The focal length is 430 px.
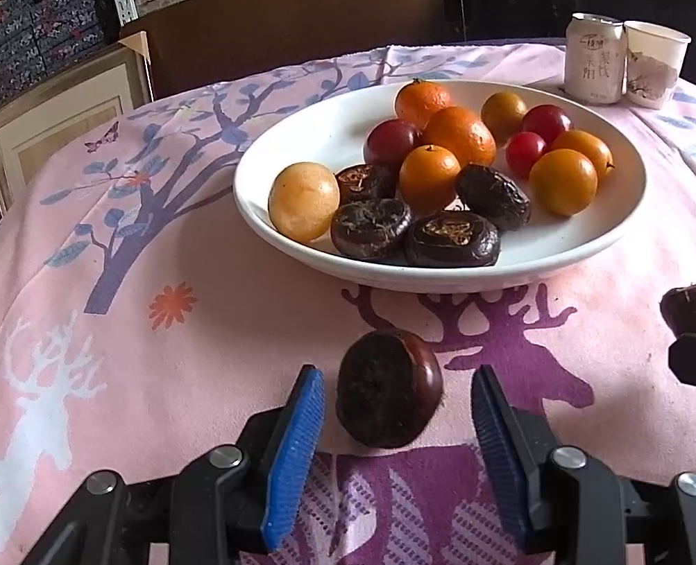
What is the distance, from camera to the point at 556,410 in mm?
146

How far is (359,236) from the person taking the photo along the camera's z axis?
19.4 centimetres

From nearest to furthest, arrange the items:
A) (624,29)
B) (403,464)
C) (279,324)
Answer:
(403,464) → (279,324) → (624,29)

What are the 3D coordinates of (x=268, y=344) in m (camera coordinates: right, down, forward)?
(-0.037, 0.029, 0.196)

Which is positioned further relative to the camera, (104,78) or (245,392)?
(104,78)

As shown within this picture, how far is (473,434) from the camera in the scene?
0.147m

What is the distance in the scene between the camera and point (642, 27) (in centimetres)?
31.0

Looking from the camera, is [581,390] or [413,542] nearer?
[413,542]

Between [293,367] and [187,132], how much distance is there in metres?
0.342

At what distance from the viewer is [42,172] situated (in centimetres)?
44.6

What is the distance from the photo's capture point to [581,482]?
0.064 meters

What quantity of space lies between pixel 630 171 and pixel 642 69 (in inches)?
8.51

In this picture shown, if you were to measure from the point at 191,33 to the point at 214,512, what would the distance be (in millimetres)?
1218

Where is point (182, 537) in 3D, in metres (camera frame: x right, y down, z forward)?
(-0.029, 0.042, 0.058)

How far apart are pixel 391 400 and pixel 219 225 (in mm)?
192

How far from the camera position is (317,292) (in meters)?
0.215

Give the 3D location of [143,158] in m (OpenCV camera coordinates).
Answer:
(-0.221, -0.129, 0.405)

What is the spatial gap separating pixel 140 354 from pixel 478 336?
168 millimetres

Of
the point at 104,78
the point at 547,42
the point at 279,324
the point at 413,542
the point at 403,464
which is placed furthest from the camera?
the point at 104,78

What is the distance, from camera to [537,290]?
0.191 m

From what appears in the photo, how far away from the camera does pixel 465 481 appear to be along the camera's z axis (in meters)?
0.134

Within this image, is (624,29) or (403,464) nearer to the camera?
(403,464)

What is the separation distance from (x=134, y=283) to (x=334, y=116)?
0.649ft
